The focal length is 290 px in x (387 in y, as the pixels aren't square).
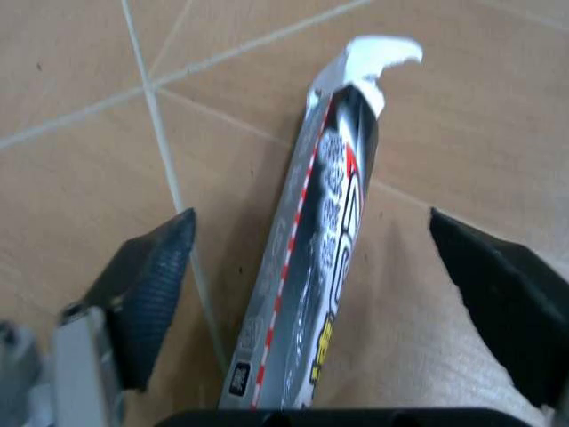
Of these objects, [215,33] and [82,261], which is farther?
[215,33]

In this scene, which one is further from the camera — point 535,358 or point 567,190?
point 567,190

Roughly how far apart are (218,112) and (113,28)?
0.081 m

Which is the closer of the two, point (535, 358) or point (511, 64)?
point (535, 358)

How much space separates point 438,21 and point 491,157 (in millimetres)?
81

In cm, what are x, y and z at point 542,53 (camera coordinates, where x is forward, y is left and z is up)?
(19.0, -17.4, 8.2)

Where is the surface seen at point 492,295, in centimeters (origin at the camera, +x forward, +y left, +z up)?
(8.7, -6.4, -1.8)

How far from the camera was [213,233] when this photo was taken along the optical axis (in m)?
0.139

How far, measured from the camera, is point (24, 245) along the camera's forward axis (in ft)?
0.427

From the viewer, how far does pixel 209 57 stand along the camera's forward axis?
0.170 metres

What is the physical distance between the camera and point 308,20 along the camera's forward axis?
0.185 metres

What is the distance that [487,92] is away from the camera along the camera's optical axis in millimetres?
176

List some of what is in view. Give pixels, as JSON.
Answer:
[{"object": "silver-and-red wrapper", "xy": [321, 257]}]

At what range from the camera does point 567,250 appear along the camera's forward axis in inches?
5.82

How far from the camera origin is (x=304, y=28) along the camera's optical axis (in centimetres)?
18.2

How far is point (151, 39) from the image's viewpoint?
0.172m

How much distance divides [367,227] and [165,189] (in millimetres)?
102

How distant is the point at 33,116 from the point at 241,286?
0.431 feet
